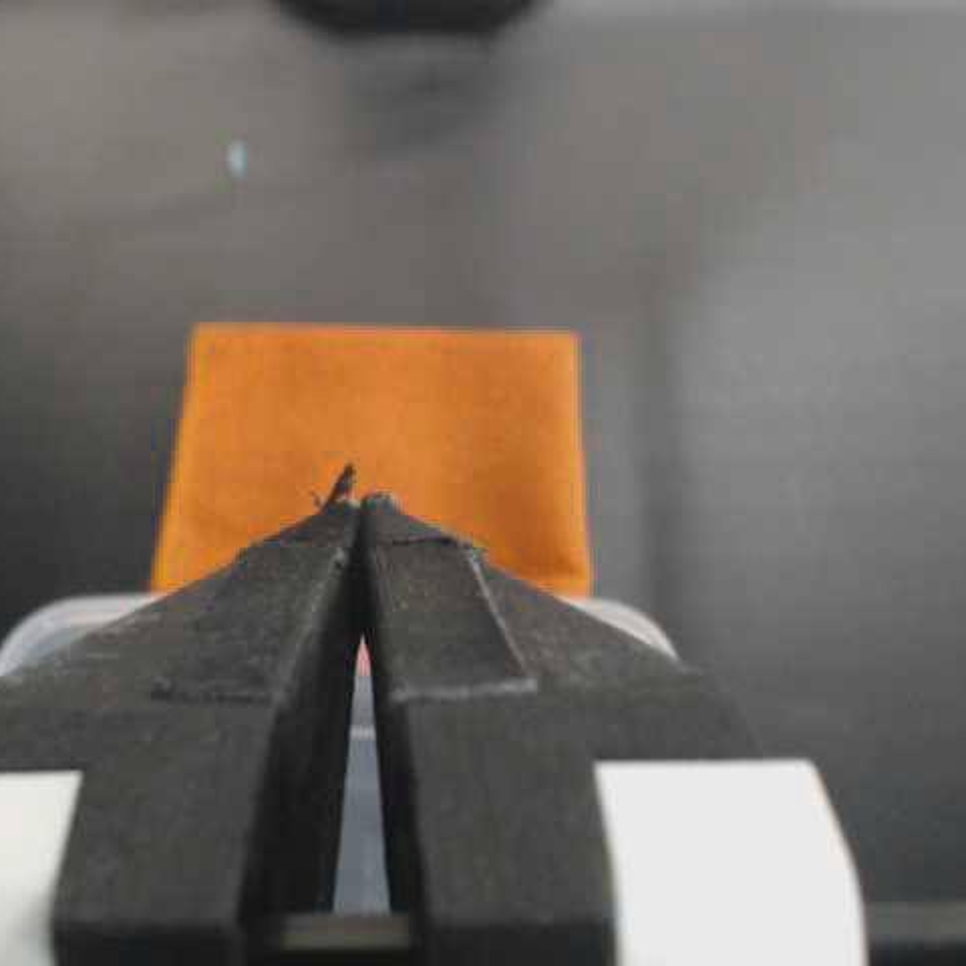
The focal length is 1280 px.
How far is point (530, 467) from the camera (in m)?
0.50
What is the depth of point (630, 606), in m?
0.47
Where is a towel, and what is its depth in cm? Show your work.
Location: (377, 433)
Edges: (173, 456), (584, 462)
Size in the image = √((584 − 173)² + (462 − 456)²) = 411 px
Physical size ≈ 16.4 cm
Distance = focal length × physical size ÷ size in the image = 1280 × 16.4 ÷ 411 = 51.1 cm
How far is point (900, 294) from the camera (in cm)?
54.7
